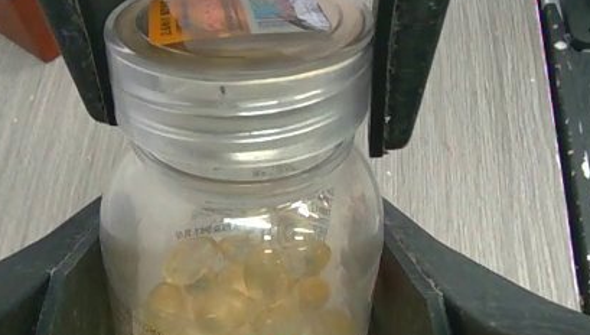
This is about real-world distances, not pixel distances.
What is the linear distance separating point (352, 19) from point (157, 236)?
44mm

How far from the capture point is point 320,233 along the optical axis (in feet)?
0.32

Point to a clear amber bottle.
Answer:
[244, 256]

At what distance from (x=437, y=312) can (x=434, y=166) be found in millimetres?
336

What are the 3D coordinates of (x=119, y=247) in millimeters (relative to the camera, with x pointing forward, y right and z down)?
(103, -29, 13)

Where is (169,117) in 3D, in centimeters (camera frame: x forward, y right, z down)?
(8.3, -1.7, -0.7)

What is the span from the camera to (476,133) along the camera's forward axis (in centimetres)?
42.0

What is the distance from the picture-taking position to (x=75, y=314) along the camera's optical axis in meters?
0.10

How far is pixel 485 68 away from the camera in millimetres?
442

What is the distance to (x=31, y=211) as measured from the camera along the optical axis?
1.358ft

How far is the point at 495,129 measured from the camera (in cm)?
42.0

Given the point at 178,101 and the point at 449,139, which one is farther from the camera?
the point at 449,139

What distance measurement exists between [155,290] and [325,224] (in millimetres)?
29

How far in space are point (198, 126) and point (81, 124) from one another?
388 millimetres

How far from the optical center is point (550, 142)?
414mm

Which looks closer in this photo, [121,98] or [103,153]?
[121,98]

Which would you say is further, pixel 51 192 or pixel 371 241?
pixel 51 192

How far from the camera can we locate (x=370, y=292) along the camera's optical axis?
0.11 meters
